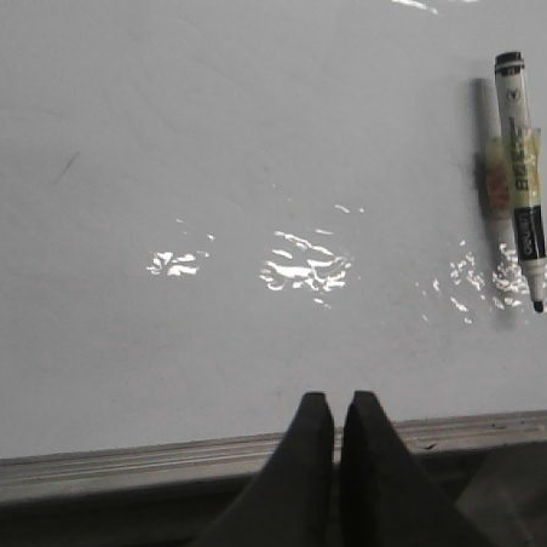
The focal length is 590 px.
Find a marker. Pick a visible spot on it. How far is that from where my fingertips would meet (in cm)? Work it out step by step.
Where the fingertips would meet: at (340, 436), depth ≈ 11.6 cm
Marker: at (519, 138), depth ≈ 30.2 cm
Forward = object depth - fingertip depth = 30.2 - 11.6 = 18.6 cm
Right of the fingertips ≈ 9.0 cm
Down from the fingertips ≈ -9.8 cm
Straight-line distance = sqrt(forward^2 + right^2 + down^2) = sqrt(18.6^2 + 9.0^2 + (-9.8)^2) = 22.9 cm
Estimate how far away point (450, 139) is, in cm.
31.9
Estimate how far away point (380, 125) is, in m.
0.30
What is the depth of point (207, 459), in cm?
28.5
